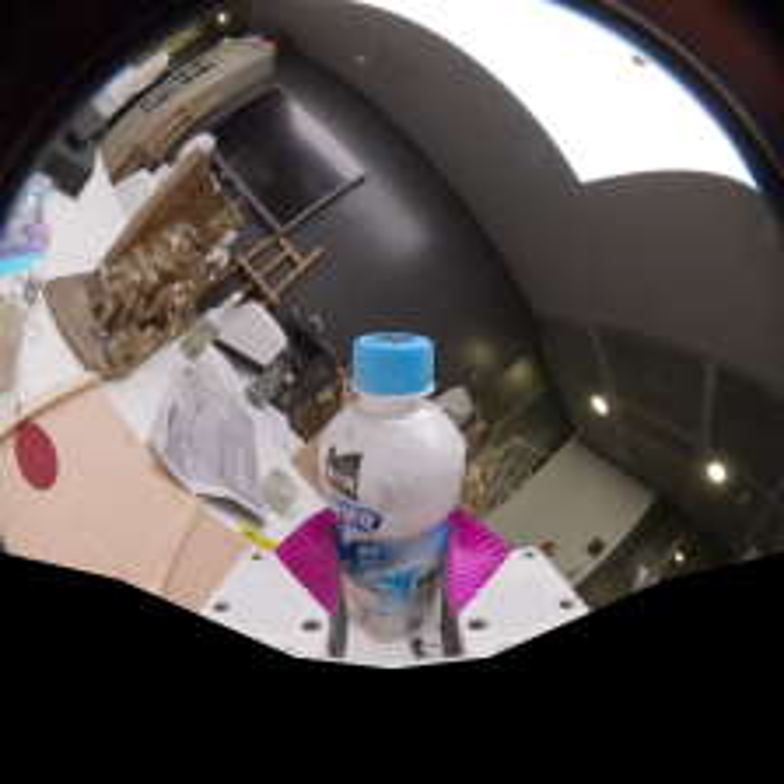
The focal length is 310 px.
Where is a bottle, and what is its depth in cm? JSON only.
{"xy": [393, 463], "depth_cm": 9.3}
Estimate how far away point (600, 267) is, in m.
1.636
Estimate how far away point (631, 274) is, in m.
1.390
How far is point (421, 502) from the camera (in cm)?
9.5
